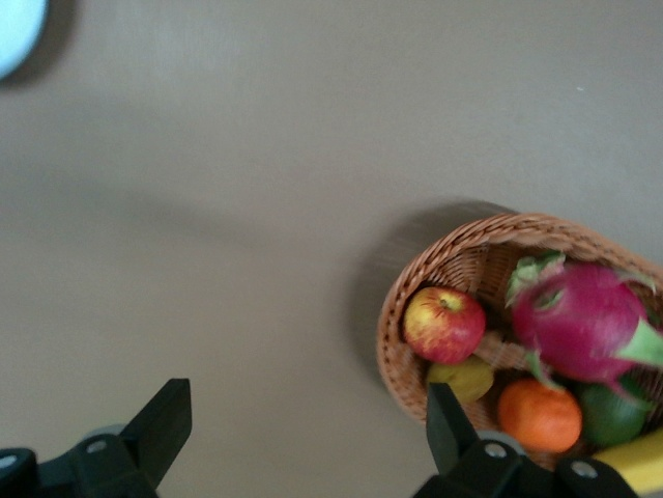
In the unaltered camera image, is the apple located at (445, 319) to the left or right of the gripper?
Right
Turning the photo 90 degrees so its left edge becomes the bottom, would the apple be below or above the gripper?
Above
